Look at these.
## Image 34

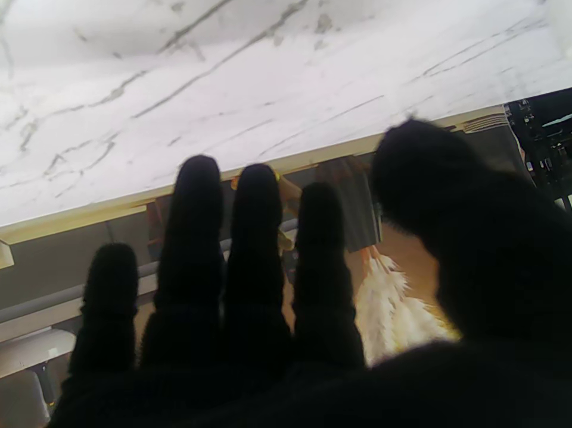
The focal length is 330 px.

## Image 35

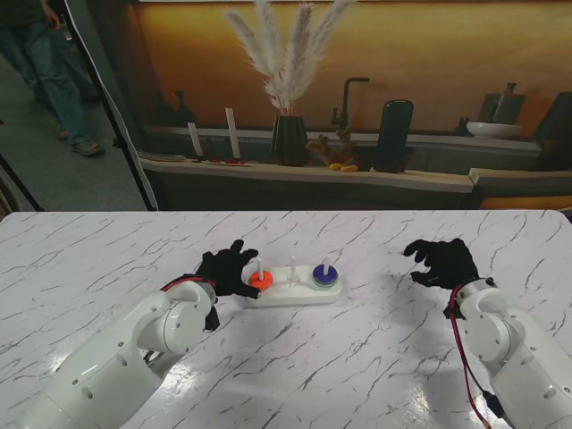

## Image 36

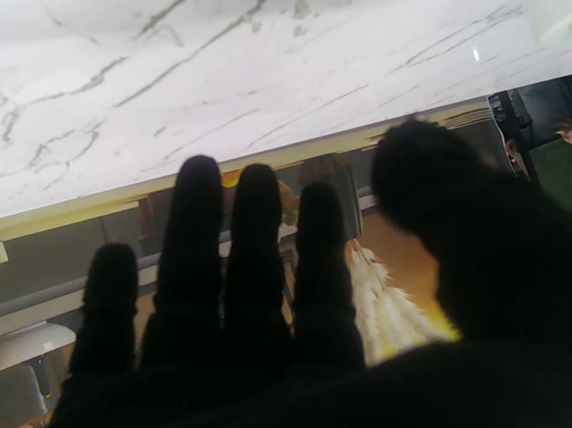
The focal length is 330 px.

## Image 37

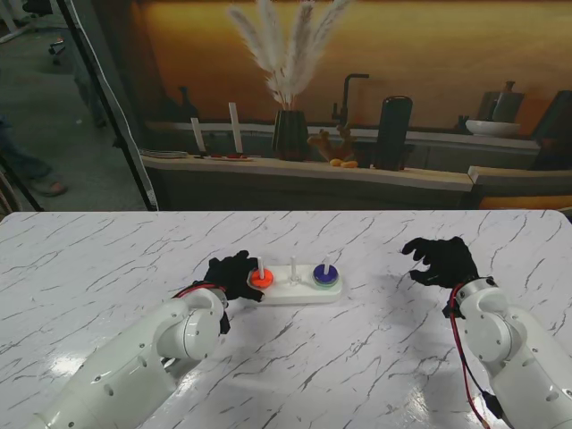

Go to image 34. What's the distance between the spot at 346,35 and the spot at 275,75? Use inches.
1.6 in.
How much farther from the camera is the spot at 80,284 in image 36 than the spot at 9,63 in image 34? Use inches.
15.3 in.
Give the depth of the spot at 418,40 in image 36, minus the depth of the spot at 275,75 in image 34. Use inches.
1.6 in.
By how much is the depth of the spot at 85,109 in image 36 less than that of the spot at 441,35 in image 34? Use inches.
1.1 in.
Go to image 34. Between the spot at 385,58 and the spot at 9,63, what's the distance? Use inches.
7.5 in.
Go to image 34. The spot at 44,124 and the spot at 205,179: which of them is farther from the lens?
The spot at 44,124.
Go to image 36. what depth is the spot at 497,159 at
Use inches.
33.4 in.
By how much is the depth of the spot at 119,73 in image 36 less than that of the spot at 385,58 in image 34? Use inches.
2.2 in.
